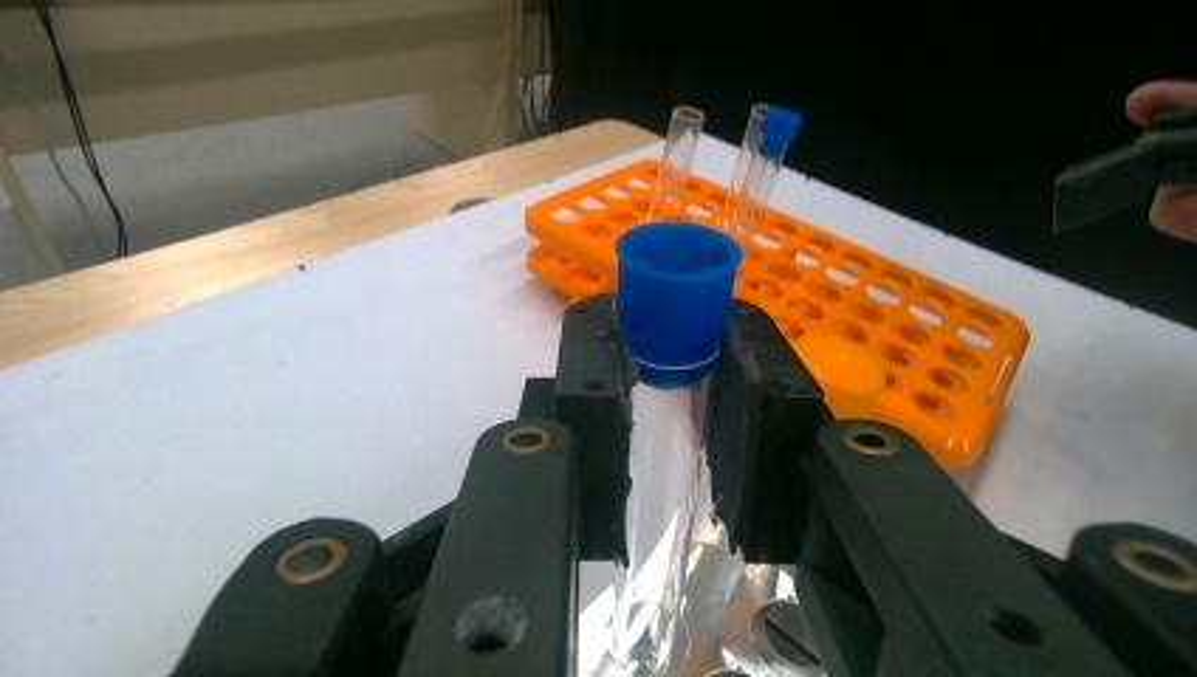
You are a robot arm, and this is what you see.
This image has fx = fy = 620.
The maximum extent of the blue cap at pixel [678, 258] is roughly 1.0 inches.
